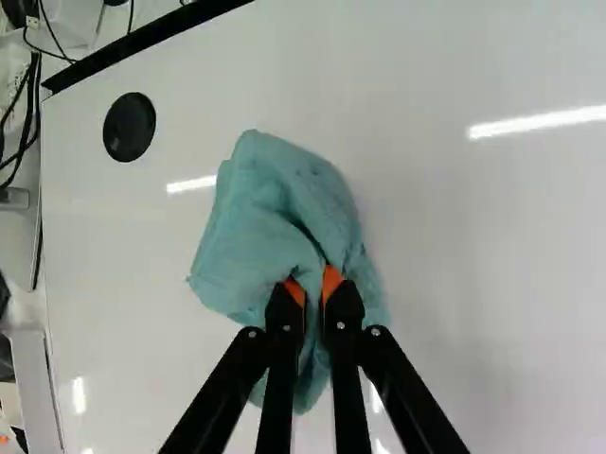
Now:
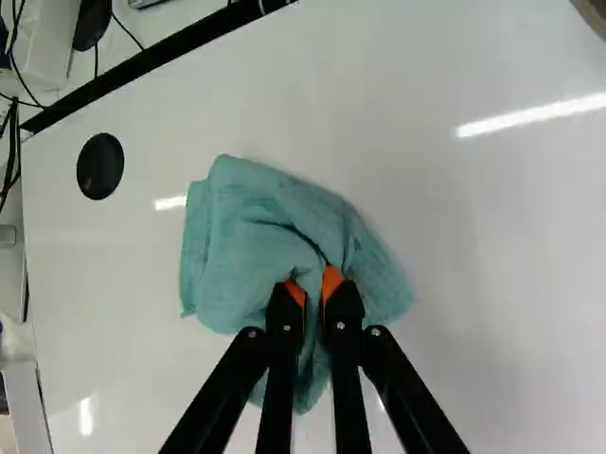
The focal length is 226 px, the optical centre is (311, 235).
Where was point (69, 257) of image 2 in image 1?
[89, 222]
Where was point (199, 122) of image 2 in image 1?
[242, 83]
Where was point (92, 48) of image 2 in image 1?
[126, 3]
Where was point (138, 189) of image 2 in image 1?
[170, 153]
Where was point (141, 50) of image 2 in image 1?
[181, 5]
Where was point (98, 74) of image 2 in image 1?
[131, 30]
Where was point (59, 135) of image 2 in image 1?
[84, 93]
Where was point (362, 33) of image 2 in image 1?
out of view
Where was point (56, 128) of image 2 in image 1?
[81, 86]
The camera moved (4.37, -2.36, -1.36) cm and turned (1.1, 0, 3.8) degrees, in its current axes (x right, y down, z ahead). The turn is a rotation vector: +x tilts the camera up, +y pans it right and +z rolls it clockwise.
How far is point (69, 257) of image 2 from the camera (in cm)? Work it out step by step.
In image 1: (89, 222)
Lens distortion: too large to triangulate
Estimated depth ≈ 30.8 cm
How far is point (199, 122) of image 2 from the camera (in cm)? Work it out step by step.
In image 1: (242, 83)
Lens distortion: small
With the camera's turn undone = (242, 83) rotated by (-1.1, 0, -3.8) degrees = (233, 94)
Parallax in x = 233 - 199 = 34 px
Pixels from centre = 233 - 311 = -78 px
Depth = (focal length × move right - pixels from centre × move ahead) / parallax = (226 × 4.37 - (-78) × (-1.36)) / 34 = (987.62 - 106.08) / 34 = 881.54 / 34 = 25.9 cm
